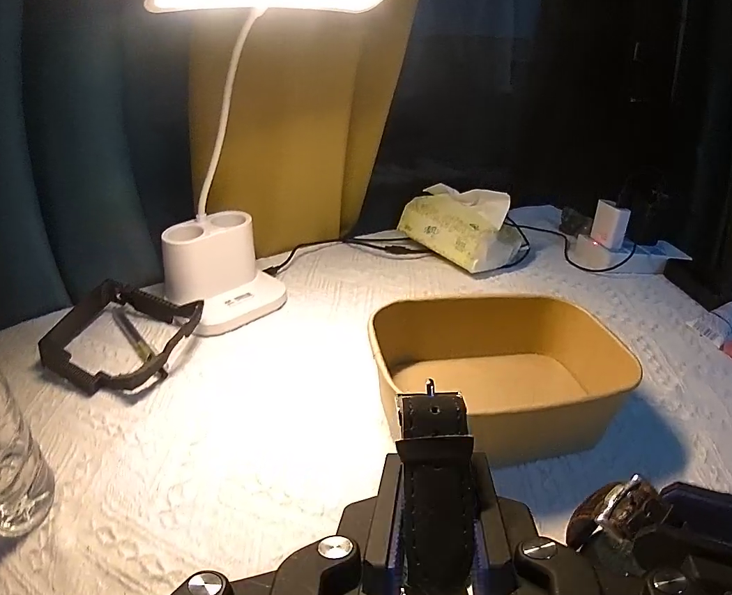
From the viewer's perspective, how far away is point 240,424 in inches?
10.05

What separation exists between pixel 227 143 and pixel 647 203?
53.1 cm

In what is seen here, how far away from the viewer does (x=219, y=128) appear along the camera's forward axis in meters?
0.33

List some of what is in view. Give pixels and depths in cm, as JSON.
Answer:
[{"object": "black watch", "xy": [433, 483], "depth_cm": 8.9}, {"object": "tan box", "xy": [509, 378], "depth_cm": 29.4}, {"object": "tissue pack", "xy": [460, 224], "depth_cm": 44.7}]

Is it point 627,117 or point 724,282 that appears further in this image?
point 627,117

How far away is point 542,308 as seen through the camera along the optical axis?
30.5 centimetres

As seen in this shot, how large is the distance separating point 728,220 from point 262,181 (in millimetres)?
1028

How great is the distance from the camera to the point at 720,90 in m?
0.68

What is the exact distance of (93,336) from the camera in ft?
1.09

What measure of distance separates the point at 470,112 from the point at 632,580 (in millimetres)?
690

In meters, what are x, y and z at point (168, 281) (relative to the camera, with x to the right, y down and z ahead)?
(-0.180, -0.019, 0.361)

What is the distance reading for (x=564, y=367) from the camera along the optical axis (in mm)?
303

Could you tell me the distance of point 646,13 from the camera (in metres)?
0.75

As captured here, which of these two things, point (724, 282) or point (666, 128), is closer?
point (724, 282)

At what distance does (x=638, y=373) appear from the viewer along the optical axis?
22.0cm

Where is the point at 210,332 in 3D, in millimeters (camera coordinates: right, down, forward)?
(-129, 26, 340)

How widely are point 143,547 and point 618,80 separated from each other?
118.5 centimetres
